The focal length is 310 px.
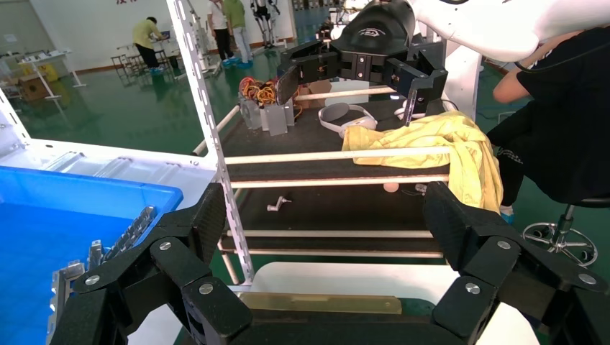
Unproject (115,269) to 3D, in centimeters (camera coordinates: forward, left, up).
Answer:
(9.6, 5.9, -2.9)

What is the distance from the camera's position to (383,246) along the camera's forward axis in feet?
4.21

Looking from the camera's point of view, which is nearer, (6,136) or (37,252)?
(37,252)

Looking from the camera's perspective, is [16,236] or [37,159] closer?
[16,236]

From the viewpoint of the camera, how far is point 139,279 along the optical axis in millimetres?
100

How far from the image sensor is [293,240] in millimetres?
1370

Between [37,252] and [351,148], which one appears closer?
[37,252]

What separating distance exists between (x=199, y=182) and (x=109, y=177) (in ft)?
0.64

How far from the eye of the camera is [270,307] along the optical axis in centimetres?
66.8

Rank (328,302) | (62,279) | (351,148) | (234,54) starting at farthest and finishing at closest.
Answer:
(234,54)
(351,148)
(328,302)
(62,279)

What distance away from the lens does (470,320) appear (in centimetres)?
7.4

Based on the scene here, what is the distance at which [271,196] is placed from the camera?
1.71m

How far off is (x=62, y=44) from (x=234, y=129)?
6508mm

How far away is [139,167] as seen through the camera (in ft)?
2.28

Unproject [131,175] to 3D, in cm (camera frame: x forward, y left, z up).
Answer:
(66.9, 37.5, 0.3)

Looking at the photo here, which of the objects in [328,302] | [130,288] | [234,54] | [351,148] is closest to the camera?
[130,288]

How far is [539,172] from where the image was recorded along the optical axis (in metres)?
1.29

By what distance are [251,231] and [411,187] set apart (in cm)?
86.7

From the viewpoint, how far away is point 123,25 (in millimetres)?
5923

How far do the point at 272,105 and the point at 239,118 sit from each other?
363 mm

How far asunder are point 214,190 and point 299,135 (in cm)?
135.3

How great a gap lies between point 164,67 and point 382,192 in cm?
572.2

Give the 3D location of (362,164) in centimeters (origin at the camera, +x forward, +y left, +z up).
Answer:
(119.4, -21.5, 4.3)
